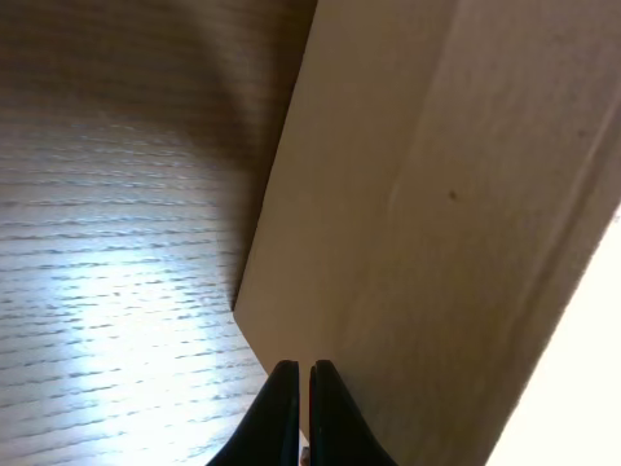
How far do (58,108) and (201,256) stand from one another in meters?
0.061

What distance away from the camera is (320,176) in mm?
115

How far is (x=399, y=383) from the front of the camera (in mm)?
87

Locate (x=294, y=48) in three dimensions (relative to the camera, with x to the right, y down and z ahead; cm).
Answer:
(-0.5, -5.8, 13.2)

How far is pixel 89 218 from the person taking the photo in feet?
0.397

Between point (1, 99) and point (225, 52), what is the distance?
0.193 ft

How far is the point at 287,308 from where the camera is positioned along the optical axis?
125 mm

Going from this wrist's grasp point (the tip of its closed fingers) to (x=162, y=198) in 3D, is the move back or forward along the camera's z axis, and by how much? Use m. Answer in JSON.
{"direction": "forward", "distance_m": 0.034}

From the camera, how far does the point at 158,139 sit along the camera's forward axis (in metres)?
0.122

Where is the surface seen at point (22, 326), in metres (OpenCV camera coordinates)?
(-0.086, 0.028, 0.123)

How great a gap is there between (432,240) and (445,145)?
0.018 metres

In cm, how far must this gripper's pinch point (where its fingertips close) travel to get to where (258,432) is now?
3.4

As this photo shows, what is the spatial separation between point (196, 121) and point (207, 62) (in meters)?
0.017

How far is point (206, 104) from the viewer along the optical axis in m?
0.125

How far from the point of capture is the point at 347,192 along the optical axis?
0.104m

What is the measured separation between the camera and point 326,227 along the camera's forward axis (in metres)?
0.111

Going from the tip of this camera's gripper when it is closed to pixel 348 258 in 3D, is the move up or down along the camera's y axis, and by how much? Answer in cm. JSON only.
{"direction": "up", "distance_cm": 2.8}

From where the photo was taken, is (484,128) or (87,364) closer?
(484,128)

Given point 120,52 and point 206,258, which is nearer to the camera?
point 120,52

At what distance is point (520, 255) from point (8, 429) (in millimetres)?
159

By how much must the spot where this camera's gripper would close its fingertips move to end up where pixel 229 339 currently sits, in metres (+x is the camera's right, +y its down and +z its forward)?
(-0.029, 0.008, 0.068)

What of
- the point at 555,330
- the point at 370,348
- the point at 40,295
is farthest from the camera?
the point at 40,295

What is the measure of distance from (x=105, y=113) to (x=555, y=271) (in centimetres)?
11.2

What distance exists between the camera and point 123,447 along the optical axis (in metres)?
0.158

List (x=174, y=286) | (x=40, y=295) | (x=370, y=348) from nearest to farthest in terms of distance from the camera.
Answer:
(x=370, y=348)
(x=40, y=295)
(x=174, y=286)

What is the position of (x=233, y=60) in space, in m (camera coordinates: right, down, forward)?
(-0.023, -0.051, 0.124)

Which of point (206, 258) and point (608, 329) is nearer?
point (608, 329)
